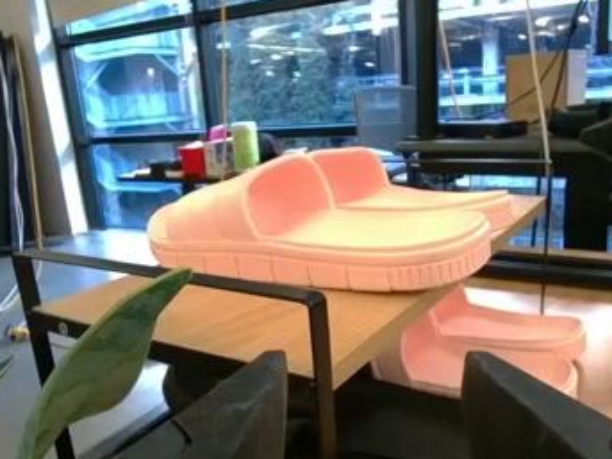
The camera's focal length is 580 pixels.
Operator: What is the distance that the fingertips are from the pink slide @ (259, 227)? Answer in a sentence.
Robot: Right now, the pink slide @ (259, 227) is 25.8 cm from the gripper tips.
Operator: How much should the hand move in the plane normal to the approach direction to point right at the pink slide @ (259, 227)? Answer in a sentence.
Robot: To line the gripper up with the pink slide @ (259, 227) in its own frame, it should move 5.2 cm left and 3.7 cm down.
